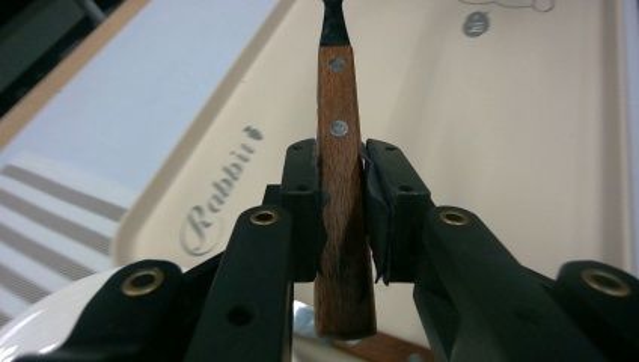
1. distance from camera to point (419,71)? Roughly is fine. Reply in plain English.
Looks like 24 cm.
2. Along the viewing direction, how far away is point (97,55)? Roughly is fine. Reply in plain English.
Estimated at 38 cm.
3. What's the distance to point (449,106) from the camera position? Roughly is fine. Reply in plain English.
Estimated at 22 cm.
